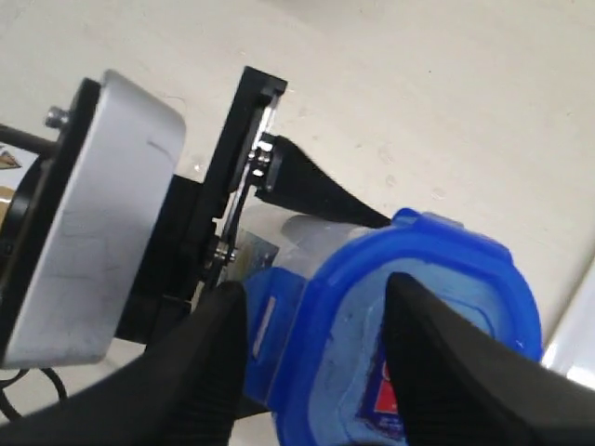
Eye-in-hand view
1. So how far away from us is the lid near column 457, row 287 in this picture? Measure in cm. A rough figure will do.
It's roughly 13 centimeters from the lens.
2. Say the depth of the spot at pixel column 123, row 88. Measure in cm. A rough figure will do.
About 12 centimeters.
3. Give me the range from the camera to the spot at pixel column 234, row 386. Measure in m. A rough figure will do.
Maybe 0.10 meters.
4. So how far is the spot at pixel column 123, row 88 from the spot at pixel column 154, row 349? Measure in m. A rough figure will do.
Close to 0.07 meters.
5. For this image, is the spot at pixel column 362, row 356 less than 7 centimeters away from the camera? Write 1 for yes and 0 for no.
0
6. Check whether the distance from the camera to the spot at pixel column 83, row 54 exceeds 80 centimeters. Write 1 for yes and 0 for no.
0
